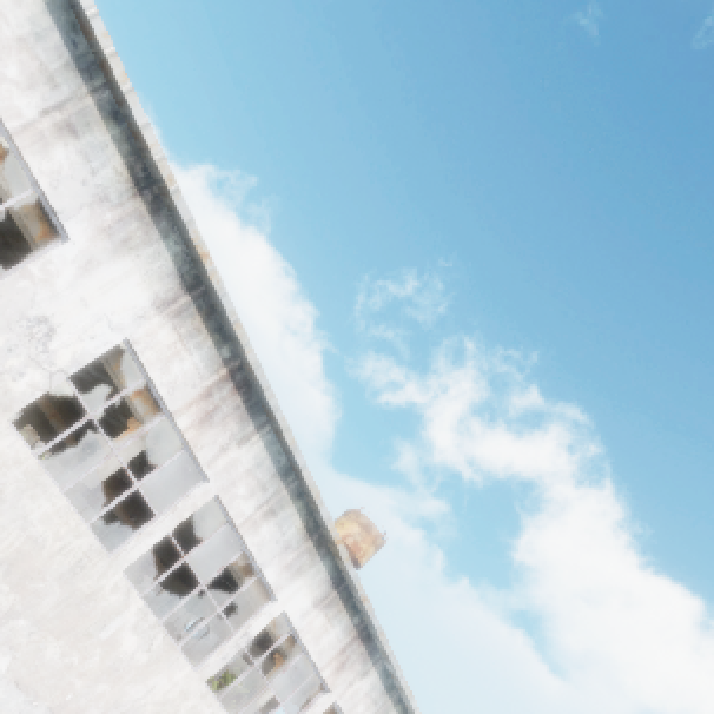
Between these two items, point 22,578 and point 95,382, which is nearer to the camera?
point 22,578

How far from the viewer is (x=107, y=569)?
578 inches

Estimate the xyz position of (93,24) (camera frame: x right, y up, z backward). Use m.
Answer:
(-4.16, 5.02, -12.49)

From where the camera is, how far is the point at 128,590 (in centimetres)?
1508

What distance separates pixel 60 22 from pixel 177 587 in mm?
25607

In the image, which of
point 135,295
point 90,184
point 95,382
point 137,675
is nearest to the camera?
point 90,184

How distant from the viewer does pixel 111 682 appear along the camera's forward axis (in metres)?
15.2

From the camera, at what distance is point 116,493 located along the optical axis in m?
34.7

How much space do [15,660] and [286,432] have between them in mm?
7203

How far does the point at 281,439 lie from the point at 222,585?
57.8 ft

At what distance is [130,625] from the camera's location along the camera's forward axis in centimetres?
1527

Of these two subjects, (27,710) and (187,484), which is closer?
(27,710)

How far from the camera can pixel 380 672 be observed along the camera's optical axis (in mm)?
21272

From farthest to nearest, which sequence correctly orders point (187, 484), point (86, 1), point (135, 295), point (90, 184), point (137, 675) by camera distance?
point (187, 484) > point (137, 675) > point (135, 295) > point (90, 184) > point (86, 1)

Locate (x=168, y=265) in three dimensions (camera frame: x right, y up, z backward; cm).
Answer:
(-360, 162, -1448)

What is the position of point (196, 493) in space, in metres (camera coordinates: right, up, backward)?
(-3.49, -3.01, -15.81)

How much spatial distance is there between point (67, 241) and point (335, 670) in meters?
13.3

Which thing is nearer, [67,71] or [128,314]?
[67,71]

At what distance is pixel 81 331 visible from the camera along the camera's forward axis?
13.5m

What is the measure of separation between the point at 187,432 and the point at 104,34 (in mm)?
7149

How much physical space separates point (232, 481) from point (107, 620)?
3.95 metres

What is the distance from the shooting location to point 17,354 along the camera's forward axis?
12.9 m

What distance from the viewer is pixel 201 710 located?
17.0 metres
